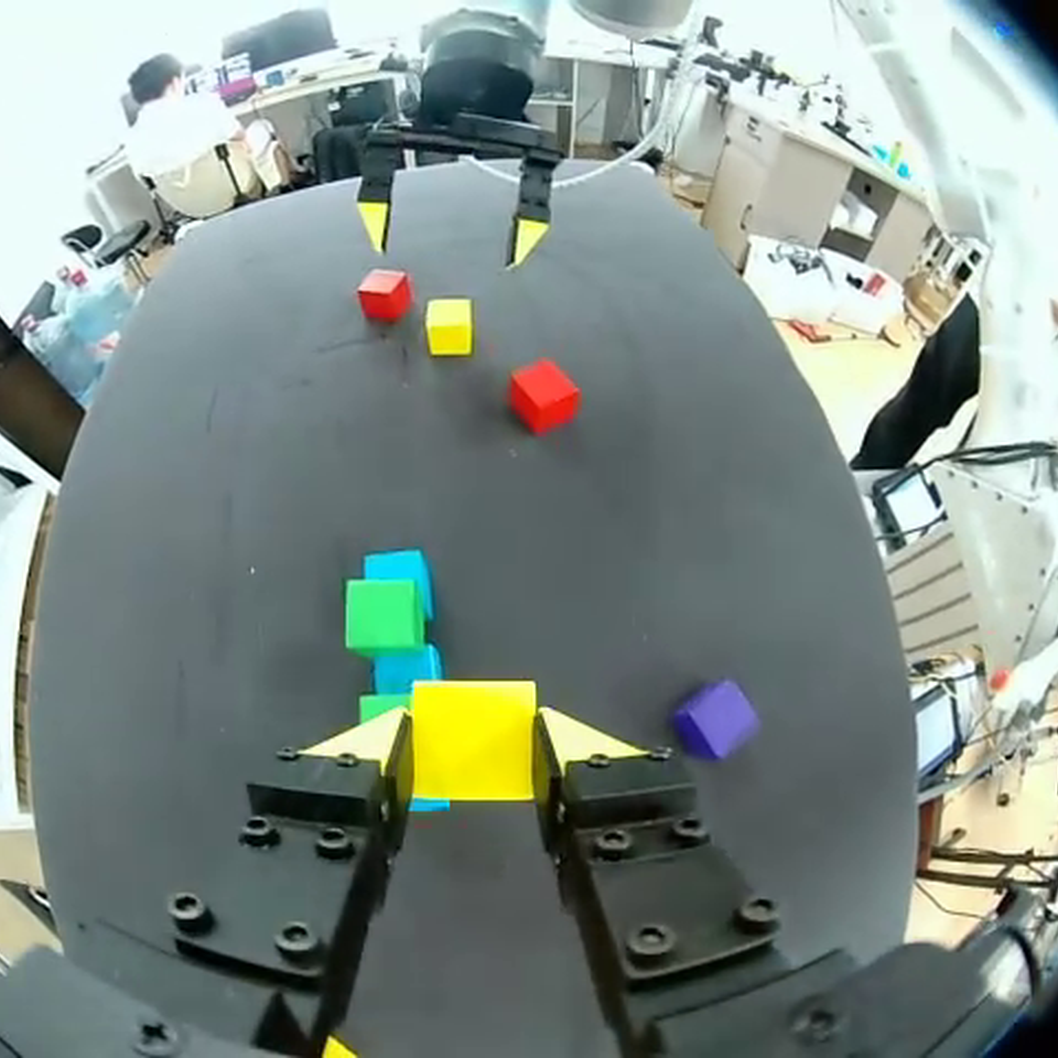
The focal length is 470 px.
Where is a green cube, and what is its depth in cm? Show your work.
Location: (384, 607)
Edge pixels: (347, 618), (424, 618)
Span in pixels = 424 − 347 = 77 px
Real span ≈ 3.4 cm
Depth = focal length × real span / span in pixels = 470 × 3.4 / 77 = 20.8 cm
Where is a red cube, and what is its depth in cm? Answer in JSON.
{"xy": [545, 397], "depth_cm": 27.1}
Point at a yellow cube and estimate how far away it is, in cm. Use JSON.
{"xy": [472, 726], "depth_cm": 10.8}
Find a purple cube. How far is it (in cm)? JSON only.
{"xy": [717, 717], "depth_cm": 19.6}
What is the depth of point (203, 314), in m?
0.38
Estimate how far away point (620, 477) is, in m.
0.28
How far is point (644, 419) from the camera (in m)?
0.30
